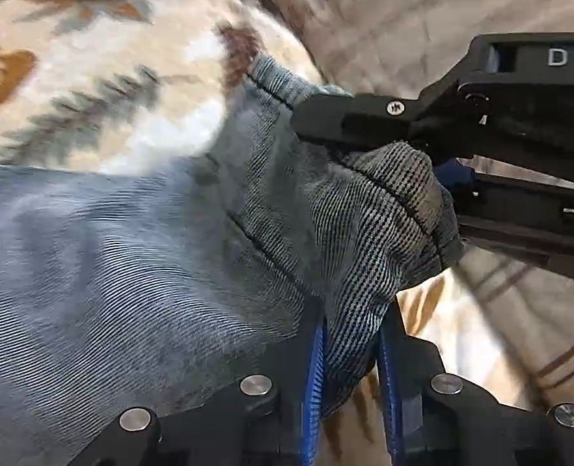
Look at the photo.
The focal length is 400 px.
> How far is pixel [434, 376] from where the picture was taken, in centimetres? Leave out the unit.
7.9
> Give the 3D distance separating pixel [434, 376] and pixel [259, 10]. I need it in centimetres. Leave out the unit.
51.0
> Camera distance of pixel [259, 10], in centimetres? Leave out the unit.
47.2
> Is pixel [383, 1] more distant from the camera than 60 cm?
nope
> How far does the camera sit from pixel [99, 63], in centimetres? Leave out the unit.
31.8
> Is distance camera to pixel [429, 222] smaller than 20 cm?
yep
